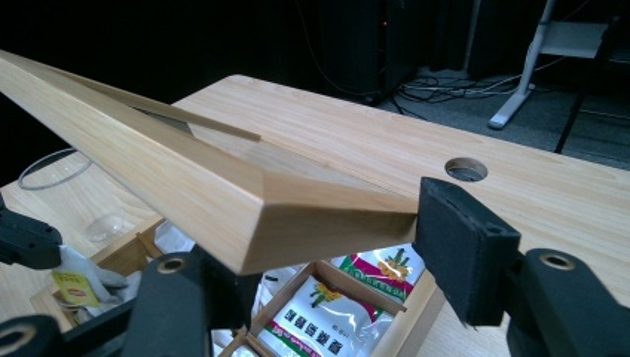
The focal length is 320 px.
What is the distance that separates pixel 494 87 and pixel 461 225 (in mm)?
2229

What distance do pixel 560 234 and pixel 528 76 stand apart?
1805 millimetres

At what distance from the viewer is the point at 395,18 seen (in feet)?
5.409

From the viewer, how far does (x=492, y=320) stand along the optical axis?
0.238ft

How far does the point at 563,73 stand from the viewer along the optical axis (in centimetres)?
191.0

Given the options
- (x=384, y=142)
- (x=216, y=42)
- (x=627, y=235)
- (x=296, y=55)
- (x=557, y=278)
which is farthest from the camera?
(x=296, y=55)

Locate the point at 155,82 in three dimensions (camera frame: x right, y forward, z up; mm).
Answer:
(-559, 1129, 336)

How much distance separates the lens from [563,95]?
1812 mm

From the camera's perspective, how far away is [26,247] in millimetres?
182

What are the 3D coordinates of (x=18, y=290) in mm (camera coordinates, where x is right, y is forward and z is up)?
(-303, 329, -115)

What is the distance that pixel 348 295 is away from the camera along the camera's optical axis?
0.711 ft

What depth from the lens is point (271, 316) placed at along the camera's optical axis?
0.683ft

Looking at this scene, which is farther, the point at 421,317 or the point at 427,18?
the point at 427,18

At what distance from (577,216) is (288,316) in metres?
0.312

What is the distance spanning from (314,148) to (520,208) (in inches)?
10.49

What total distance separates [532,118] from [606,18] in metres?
0.614

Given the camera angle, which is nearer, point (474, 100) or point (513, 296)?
point (513, 296)

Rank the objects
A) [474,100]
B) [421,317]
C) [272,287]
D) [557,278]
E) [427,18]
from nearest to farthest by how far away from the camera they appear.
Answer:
[557,278]
[421,317]
[272,287]
[474,100]
[427,18]

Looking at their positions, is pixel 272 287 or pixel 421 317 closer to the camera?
pixel 421 317

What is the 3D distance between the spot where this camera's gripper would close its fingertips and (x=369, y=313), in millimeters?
124

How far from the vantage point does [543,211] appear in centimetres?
33.6

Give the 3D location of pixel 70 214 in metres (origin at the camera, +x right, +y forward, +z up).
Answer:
(-0.314, 0.412, -0.047)

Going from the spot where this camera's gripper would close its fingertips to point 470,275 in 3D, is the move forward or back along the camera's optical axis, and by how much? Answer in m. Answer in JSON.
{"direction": "back", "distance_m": 0.041}

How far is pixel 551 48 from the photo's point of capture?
64.42 inches

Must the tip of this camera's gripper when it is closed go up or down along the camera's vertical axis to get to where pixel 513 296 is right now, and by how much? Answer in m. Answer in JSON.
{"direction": "down", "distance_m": 0.018}

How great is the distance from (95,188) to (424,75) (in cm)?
214.2

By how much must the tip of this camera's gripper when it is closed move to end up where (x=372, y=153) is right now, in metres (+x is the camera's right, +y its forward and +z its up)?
(0.071, 0.334, 0.040)
